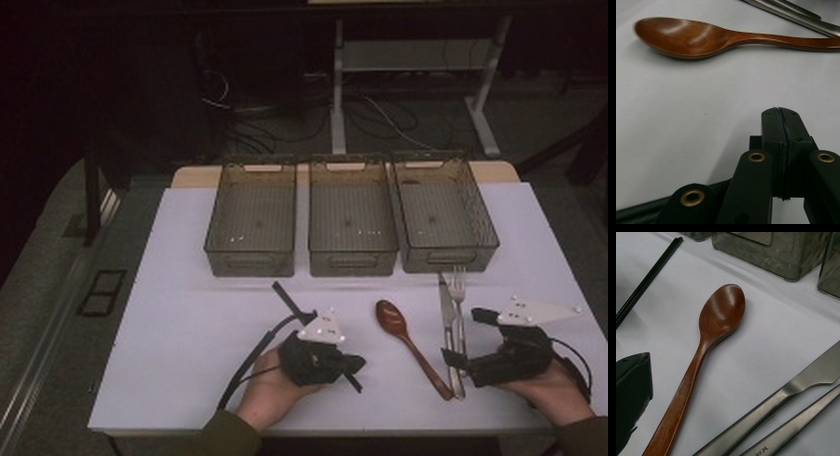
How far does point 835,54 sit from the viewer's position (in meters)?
0.175

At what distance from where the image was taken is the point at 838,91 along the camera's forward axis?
0.496ft

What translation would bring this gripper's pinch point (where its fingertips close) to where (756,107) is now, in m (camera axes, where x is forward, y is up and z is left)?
(0.031, 0.010, 0.008)

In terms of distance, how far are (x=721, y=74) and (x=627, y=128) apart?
7.2cm

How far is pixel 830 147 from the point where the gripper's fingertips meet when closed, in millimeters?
46

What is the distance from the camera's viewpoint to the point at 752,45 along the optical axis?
17.6cm

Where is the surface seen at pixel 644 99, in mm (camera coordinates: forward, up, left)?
(143, 8, 54)

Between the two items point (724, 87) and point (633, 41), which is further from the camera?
point (633, 41)

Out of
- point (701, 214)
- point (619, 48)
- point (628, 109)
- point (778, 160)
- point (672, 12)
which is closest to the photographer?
point (701, 214)

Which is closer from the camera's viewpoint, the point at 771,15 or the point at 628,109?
the point at 628,109

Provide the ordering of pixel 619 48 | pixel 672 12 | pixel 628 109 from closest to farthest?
pixel 628 109 < pixel 619 48 < pixel 672 12

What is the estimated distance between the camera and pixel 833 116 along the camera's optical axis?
0.455ft

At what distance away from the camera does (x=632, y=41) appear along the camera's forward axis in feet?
0.564

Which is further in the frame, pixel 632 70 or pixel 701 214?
pixel 632 70

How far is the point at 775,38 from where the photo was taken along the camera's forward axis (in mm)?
167

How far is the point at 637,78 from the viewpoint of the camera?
152 millimetres

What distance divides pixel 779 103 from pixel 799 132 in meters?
0.069

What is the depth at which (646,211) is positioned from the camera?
106 mm

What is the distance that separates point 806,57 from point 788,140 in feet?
0.407

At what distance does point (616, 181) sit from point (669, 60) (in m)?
0.090

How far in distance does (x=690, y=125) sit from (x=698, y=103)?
0.018 m

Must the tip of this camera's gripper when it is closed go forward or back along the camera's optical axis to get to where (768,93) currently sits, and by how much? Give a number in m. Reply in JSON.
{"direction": "forward", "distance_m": 0.037}

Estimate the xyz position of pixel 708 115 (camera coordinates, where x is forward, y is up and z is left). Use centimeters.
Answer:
(13.7, -0.2, 1.2)

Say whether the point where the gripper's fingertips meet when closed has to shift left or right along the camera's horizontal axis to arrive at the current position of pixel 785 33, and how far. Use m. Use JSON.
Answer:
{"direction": "right", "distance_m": 0.027}

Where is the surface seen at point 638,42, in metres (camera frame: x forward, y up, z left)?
(0.171, 0.055, 0.069)

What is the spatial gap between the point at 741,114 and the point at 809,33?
118 millimetres

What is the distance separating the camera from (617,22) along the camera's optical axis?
0.183m
